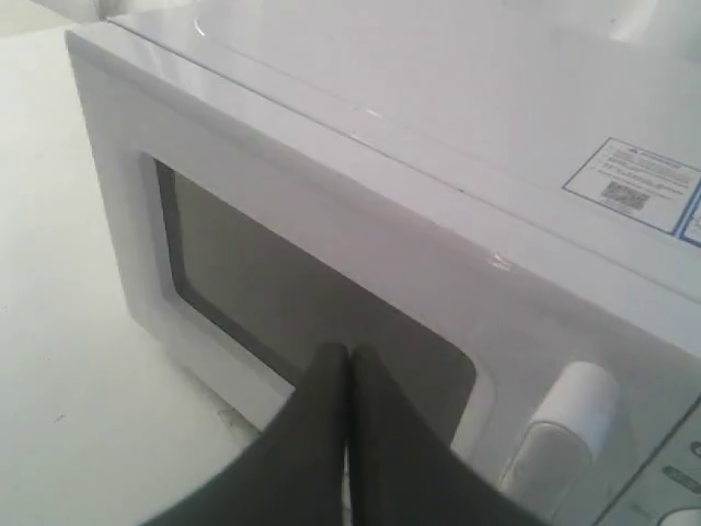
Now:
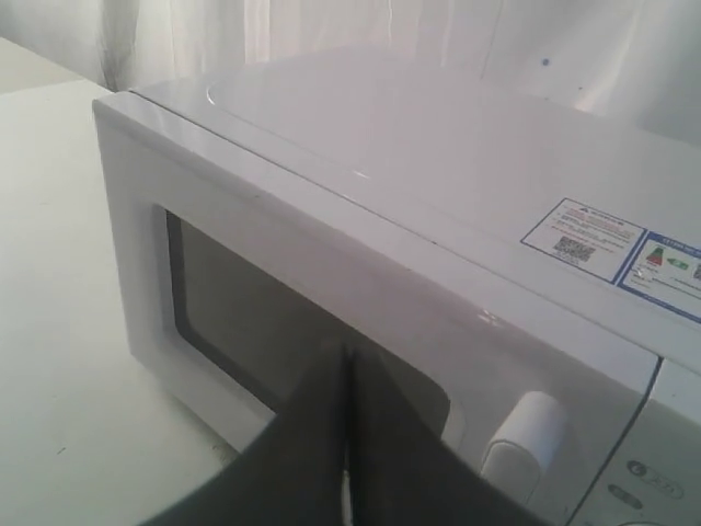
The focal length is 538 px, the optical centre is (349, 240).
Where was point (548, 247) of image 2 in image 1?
[595, 194]
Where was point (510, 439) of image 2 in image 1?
[554, 420]
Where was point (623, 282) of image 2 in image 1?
[684, 233]
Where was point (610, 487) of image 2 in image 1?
[666, 469]
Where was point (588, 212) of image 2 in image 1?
[638, 153]
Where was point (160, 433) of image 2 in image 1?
[163, 396]
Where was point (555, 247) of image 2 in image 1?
[603, 194]
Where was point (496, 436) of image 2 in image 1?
[536, 416]
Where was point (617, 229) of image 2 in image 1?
[673, 173]
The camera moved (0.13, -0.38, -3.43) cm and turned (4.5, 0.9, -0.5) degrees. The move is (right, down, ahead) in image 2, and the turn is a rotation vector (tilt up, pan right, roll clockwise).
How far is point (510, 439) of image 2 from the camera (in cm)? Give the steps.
Same point in image 1: (554, 420)
Lens distortion: small
Without the rotation = (554, 420) rotated by (-4.5, -0.9, 0.5) degrees = (549, 469)
Parallax in x = 549 − 510 = 39 px
Pixels from centre = 549 − 349 = 200 px
Depth = (focal length × move right − pixels from centre × move ahead) / parallax = (538 × 0.13 − 200 × (-3.43)) / 39 = (69.94 − (-686)) / 39 = 755.94 / 39 = 19.4 cm
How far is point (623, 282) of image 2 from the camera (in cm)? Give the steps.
Same point in image 1: (684, 233)
Lens distortion: small
Without the rotation = (684, 233) rotated by (-4.5, -0.9, 0.5) degrees = (673, 278)
Parallax in x = 673 − 623 = 50 px
Pixels from centre = 673 − 349 = 324 px
Depth = (focal length × move right − pixels from centre × move ahead) / parallax = (538 × 0.13 − 324 × (-3.43)) / 50 = (69.94 − (-1111.32)) / 50 = 1181.26 / 50 = 23.6 cm
